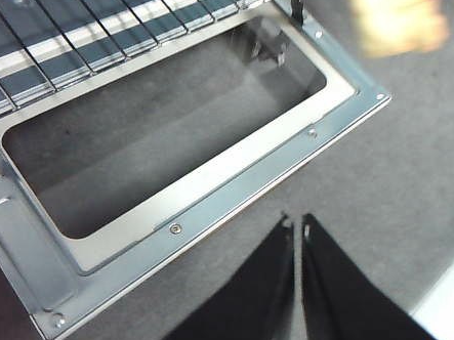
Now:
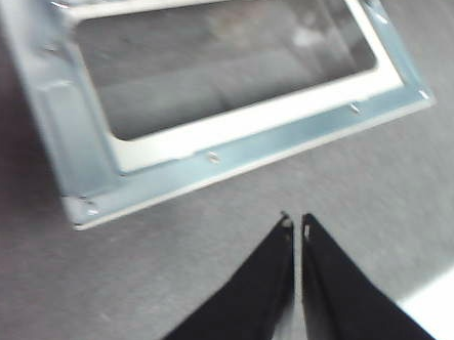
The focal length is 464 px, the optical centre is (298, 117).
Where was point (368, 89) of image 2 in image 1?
[323, 106]
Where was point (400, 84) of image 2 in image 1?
[353, 92]
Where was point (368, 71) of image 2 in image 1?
[318, 88]
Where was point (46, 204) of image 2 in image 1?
[22, 323]
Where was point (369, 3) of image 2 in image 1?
[302, 21]
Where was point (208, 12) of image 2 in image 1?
[144, 78]
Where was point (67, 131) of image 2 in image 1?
[17, 248]
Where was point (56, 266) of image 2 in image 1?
out of view
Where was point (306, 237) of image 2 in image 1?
on the gripper
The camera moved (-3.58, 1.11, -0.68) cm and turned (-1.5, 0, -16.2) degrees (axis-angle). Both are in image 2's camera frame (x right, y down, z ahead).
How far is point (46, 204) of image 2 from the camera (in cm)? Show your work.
Same point in image 1: (22, 323)
Lens distortion: small
With the camera's turn undone = (22, 323) rotated by (1.5, 0, 16.2) degrees = (-20, 225)
Parallax in x = -20 − 46 = -66 px
Pixels from centre = -20 − 298 = -318 px
Depth = (focal length × move right − pixels from centre × move ahead) / parallax = (464 × (-3.58) − (-318) × (-0.68)) / (-66) = (-1661.12 − 216.24) / (-66) = -1877.36 / (-66) = 28.4 cm
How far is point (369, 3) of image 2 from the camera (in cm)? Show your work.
Same point in image 1: (302, 21)
Lens distortion: small
With the camera's turn undone = (302, 21) rotated by (1.5, 0, 16.2) degrees = (331, 13)
Parallax in x = 331 − 369 = -38 px
Pixels from centre = 331 − 298 = 33 px
Depth = (focal length × move right − pixels from centre × move ahead) / parallax = (464 × (-3.58) − 33 × (-0.68)) / (-38) = (-1661.12 − (-22.44)) / (-38) = -1638.68 / (-38) = 43.1 cm
